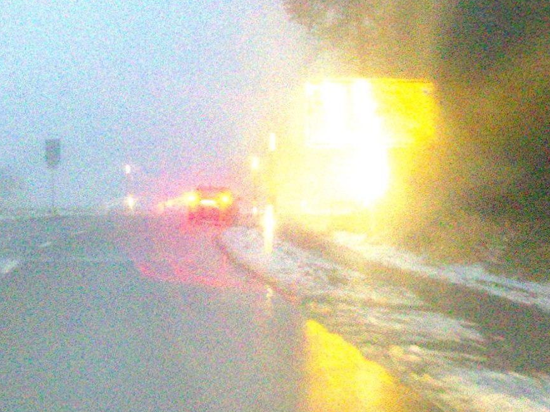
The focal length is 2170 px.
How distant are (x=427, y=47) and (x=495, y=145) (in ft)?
9.78

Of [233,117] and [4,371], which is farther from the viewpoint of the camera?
[233,117]

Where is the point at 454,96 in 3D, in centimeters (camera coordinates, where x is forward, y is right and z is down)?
(5472, 449, -275)

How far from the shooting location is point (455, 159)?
2158 inches

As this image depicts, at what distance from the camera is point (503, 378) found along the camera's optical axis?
52.8ft

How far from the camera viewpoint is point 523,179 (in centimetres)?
5463

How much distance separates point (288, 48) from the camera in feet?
179

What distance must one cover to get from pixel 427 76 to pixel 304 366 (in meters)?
7.94

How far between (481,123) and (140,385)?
131 ft

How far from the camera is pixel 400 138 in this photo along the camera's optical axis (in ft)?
180

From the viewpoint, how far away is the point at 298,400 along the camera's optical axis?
54.9m

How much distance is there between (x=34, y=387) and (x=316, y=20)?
133 feet

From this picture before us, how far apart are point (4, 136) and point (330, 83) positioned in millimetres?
19748

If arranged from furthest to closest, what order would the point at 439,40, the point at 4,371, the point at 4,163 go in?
the point at 4,163 → the point at 439,40 → the point at 4,371

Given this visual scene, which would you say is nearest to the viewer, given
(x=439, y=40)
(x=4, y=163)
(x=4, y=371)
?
(x=4, y=371)

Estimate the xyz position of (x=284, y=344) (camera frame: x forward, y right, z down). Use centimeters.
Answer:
(5493, 25, 349)

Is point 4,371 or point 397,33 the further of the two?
point 397,33

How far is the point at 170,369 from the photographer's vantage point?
16383 mm

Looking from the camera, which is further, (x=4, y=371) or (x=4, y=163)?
(x=4, y=163)

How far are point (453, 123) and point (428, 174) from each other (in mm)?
1404

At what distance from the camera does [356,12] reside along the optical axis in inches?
2156

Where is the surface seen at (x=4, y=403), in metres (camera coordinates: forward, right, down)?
(13.59, -1.70, 1.24)

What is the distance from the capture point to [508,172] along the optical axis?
5469 centimetres
